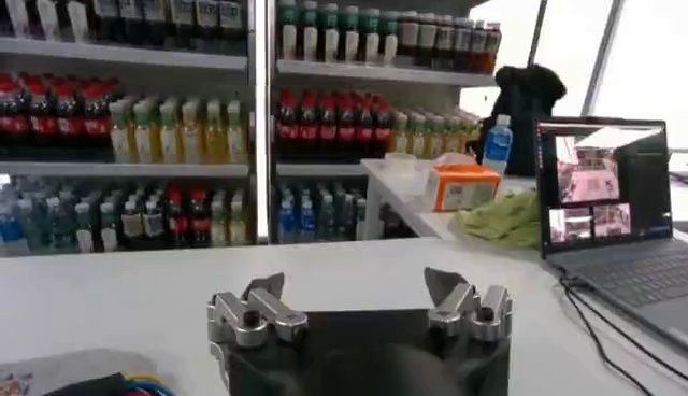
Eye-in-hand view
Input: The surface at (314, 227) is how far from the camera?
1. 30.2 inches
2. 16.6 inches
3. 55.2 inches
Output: 3
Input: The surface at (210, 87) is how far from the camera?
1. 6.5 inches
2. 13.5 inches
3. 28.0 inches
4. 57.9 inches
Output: 4
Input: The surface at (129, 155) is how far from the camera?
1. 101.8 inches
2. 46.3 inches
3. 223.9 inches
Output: 2
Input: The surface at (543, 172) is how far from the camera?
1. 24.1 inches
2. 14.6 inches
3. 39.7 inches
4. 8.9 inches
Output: 1
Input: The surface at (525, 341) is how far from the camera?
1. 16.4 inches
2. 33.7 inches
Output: 1
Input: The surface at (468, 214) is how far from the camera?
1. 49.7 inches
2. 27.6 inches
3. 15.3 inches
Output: 2
